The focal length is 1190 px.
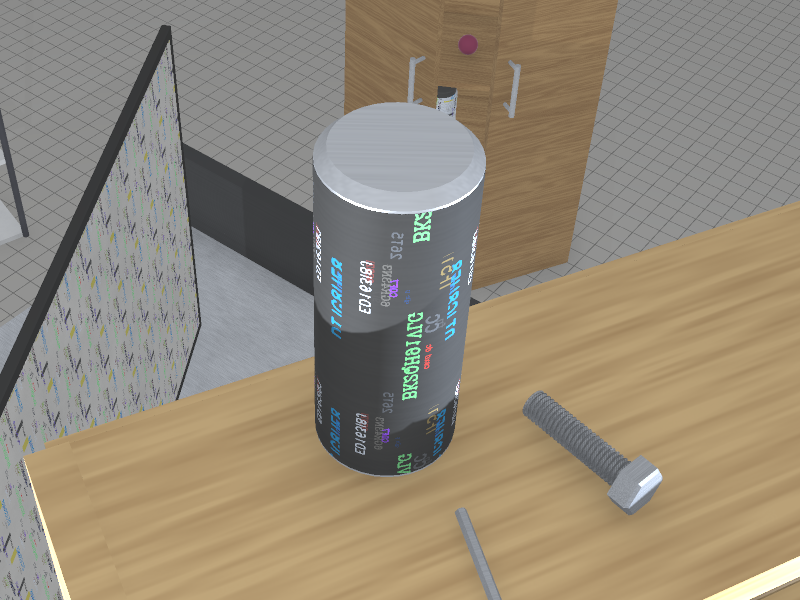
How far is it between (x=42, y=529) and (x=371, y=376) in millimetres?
491

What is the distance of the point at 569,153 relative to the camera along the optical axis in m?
2.512

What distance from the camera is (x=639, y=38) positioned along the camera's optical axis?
3.474m

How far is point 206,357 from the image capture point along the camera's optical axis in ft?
4.585

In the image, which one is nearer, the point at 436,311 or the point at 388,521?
the point at 436,311

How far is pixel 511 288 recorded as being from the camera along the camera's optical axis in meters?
2.691

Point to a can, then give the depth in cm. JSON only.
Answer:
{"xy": [392, 282], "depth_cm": 36.5}

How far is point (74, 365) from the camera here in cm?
84.1

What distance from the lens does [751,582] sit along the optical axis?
1.369 feet

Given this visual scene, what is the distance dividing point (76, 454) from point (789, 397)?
0.278m

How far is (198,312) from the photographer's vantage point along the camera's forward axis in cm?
124.4

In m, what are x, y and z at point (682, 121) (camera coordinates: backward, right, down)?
(-3.185, 0.756, -0.478)

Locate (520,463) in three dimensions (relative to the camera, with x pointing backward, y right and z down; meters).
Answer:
(-0.446, 0.045, 0.061)

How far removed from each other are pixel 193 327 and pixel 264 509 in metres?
0.816

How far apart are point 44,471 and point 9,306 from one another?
2264 millimetres

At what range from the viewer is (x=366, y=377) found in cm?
39.7

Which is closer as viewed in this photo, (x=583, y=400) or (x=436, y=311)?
(x=436, y=311)

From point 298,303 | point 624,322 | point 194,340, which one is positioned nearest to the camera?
point 624,322
